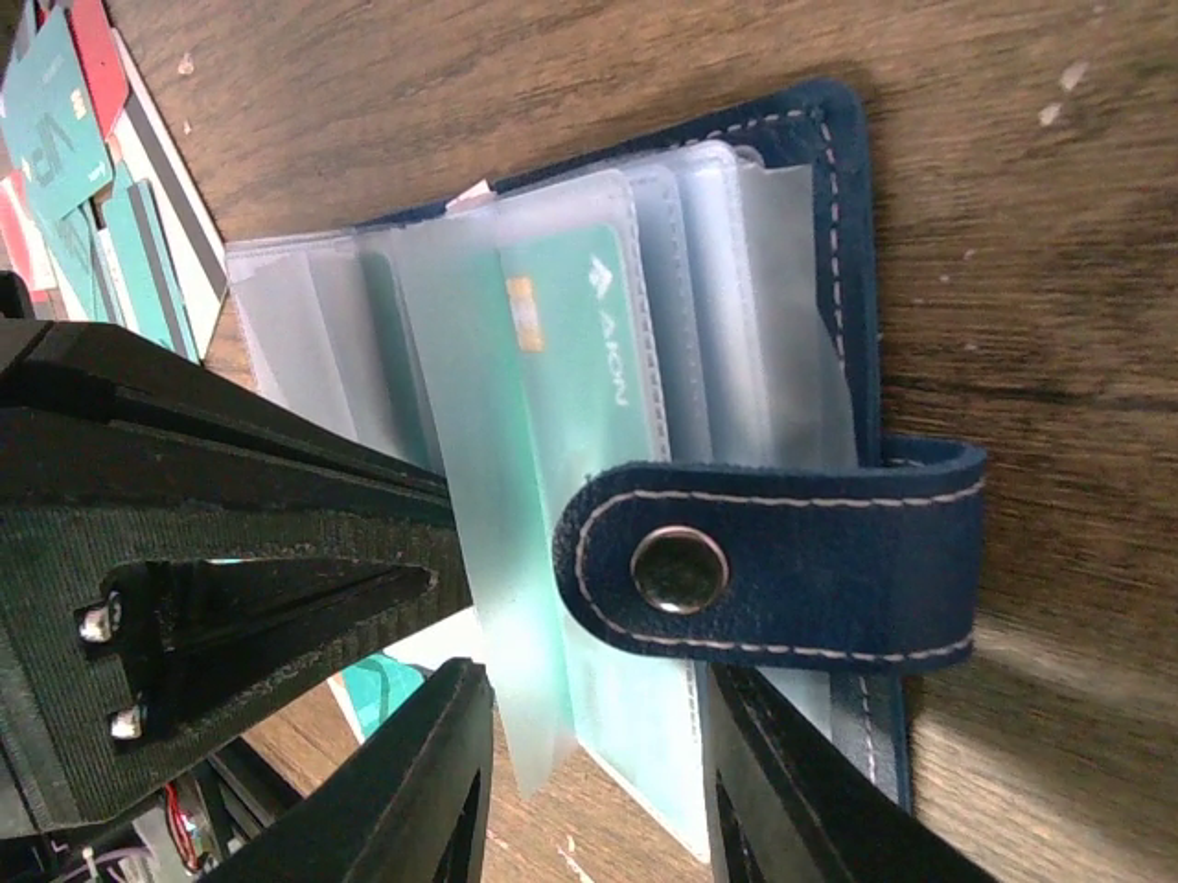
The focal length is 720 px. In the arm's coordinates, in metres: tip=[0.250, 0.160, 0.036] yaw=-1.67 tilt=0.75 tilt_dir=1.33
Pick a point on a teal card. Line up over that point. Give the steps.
Teal card: at (46, 111)
Spot straight below the gripper: (659, 655)
Error right in the image ≈ -0.294 m
Error up in the image ≈ 0.093 m
Image right, in the arm's axes = (cos(yaw), sin(yaw)) = (cos(-1.67), sin(-1.67)) = (-0.099, -0.995)
Image up, in the arm's axes = (-sin(yaw), cos(yaw)) = (0.995, -0.099)
Move = error right * image right + error up * image up = -0.294 * (-0.099, -0.995) + 0.093 * (0.995, -0.099) = (0.122, 0.283) m
Target = tip + move = (0.250, 0.160) + (0.122, 0.283) = (0.372, 0.443) m
Length of the move = sqrt(0.122^2 + 0.283^2) = 0.308 m
Lined up already (within 0.02 m)? 0.308 >= 0.02, so no
